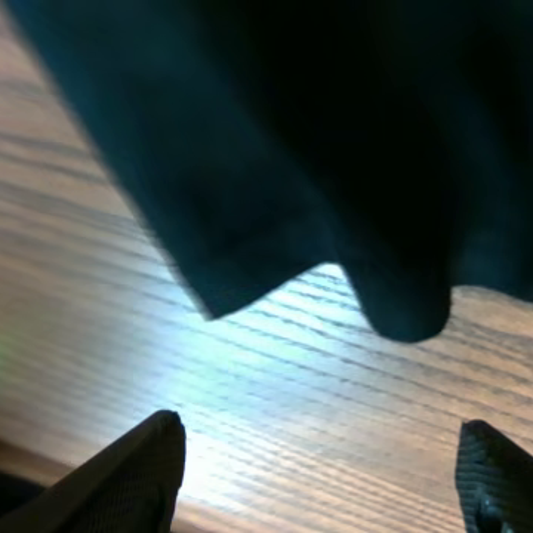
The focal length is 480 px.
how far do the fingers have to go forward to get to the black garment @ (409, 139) ~0.034m
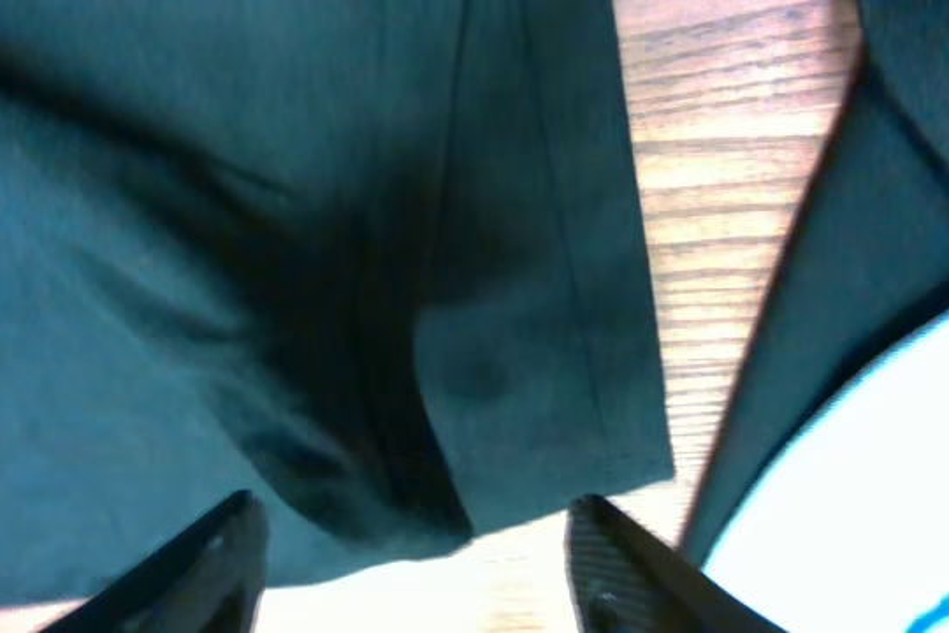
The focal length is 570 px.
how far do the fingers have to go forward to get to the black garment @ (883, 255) ~0.061m
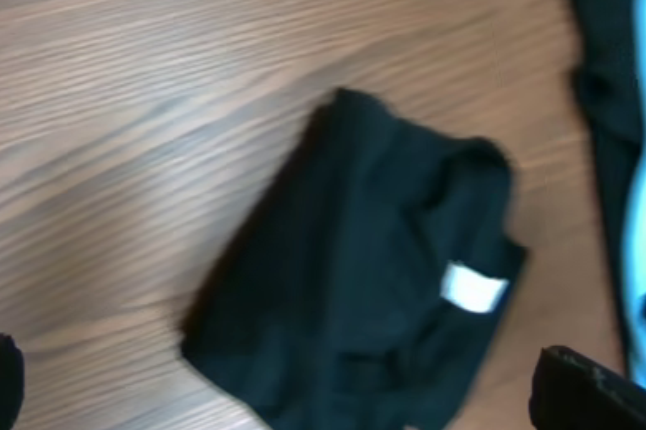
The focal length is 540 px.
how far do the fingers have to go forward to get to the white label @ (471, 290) ~0.211m
